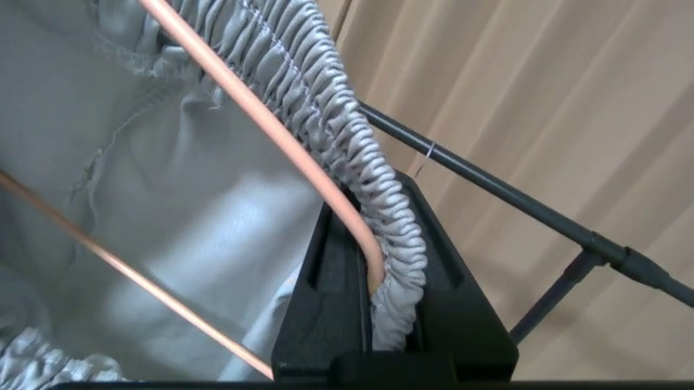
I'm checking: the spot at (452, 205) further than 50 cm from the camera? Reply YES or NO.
YES
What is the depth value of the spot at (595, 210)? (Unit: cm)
67 cm
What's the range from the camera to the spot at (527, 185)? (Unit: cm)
70 cm
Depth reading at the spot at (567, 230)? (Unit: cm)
43 cm
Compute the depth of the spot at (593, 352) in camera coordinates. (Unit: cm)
78 cm
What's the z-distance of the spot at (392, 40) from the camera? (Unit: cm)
69 cm
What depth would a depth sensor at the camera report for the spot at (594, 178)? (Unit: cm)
65 cm
